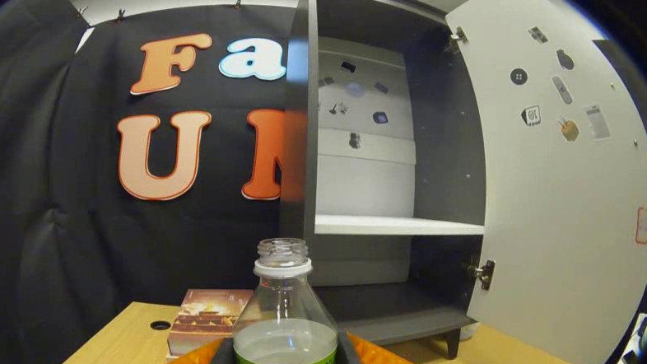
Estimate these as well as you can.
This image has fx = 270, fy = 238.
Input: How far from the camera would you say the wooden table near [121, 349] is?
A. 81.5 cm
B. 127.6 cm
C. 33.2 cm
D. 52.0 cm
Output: C. 33.2 cm
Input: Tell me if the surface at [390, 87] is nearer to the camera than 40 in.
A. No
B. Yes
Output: B. Yes
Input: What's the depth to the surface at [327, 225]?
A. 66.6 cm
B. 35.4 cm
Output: B. 35.4 cm
